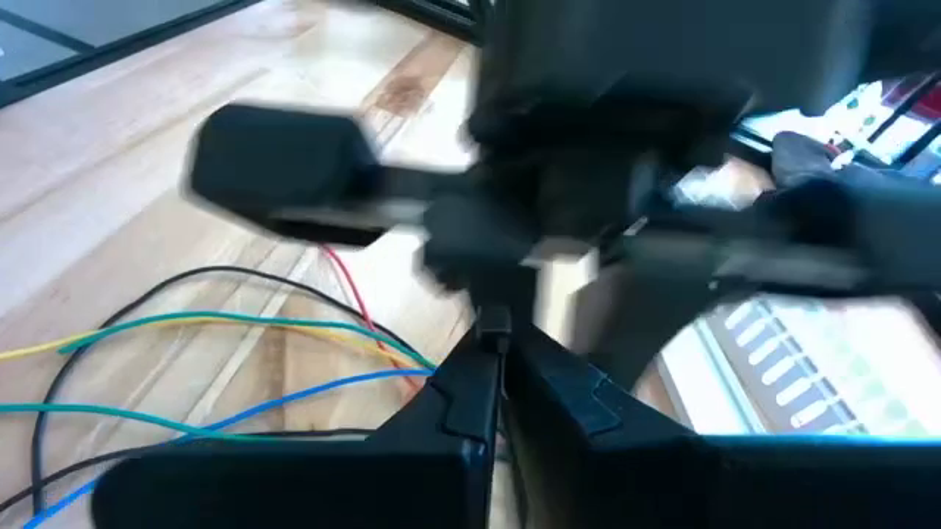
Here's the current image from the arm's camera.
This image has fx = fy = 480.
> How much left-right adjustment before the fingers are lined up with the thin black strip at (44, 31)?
315 millimeters to the left
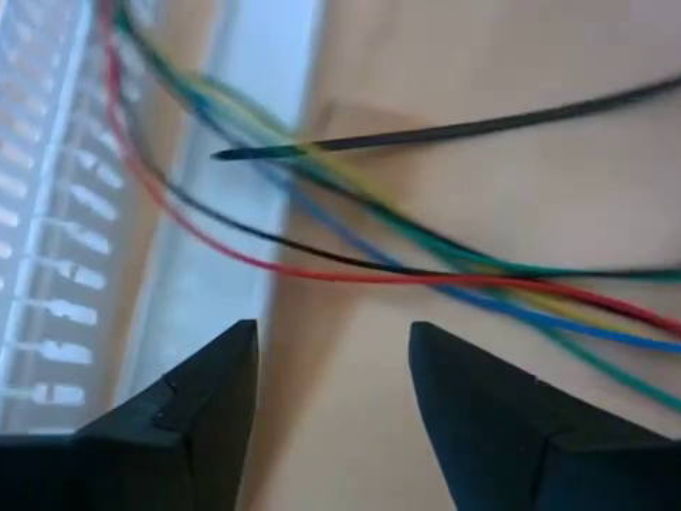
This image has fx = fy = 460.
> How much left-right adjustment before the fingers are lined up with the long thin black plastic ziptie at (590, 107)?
97 millimeters to the right
